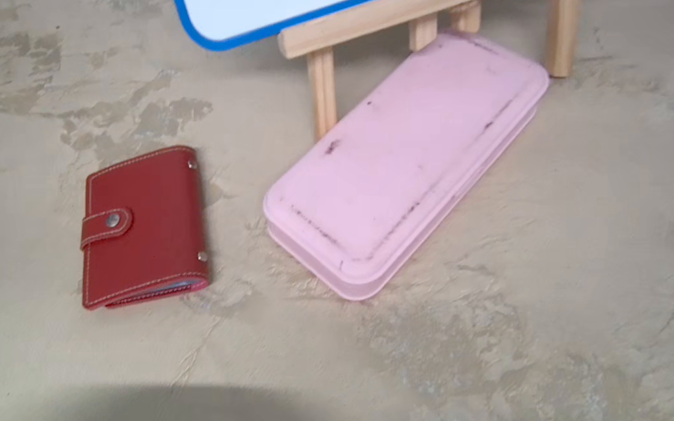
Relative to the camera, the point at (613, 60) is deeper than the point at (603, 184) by 6.3 cm.
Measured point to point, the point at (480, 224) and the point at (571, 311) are 7.0 cm apart.
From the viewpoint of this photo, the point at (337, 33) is 27.1 cm away.
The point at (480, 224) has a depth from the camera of 29.4 cm.
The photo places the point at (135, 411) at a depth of 23.0 cm.
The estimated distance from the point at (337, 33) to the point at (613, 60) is 23.1 cm.
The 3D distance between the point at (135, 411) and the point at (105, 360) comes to 3.8 cm.
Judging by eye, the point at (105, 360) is 24.7 cm from the camera.
